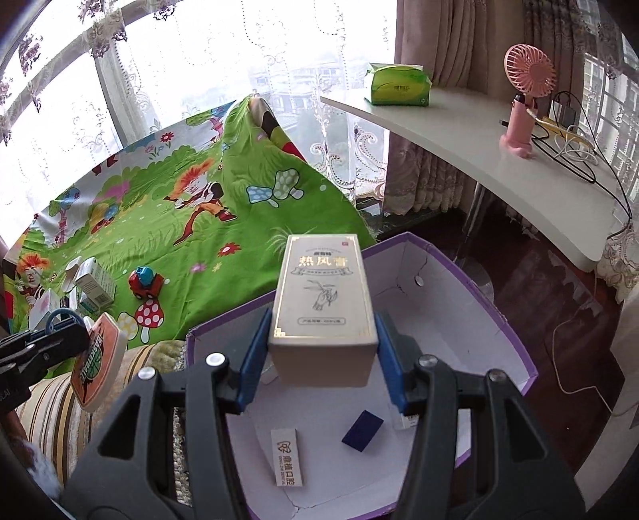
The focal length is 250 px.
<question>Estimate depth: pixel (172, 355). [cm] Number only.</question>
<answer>20</answer>
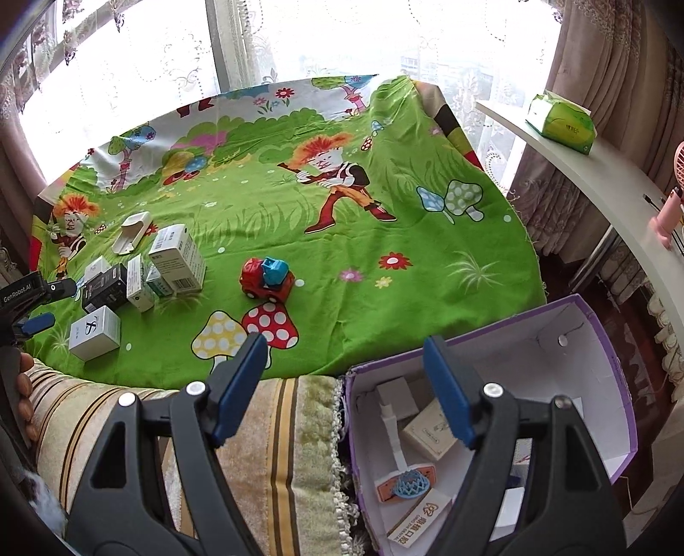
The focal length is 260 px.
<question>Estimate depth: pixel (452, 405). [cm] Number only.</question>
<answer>7</answer>
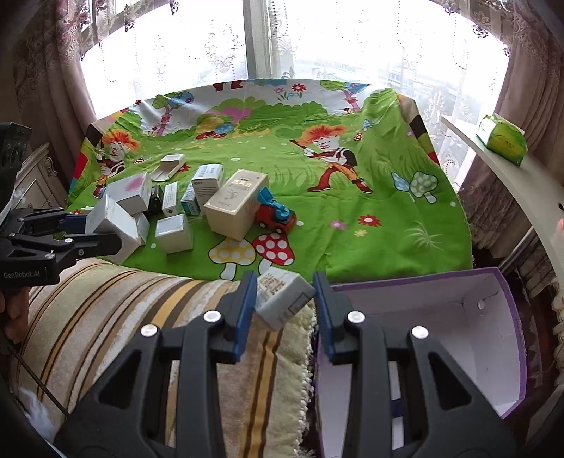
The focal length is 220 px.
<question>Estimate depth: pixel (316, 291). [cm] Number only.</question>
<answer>11</answer>
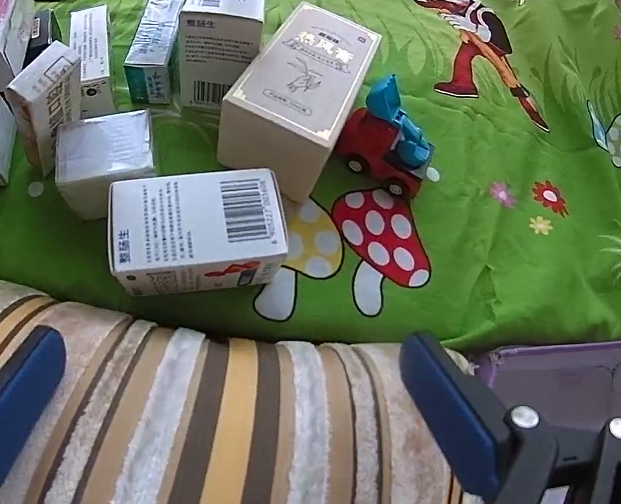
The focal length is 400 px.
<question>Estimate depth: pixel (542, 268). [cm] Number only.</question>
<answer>22</answer>
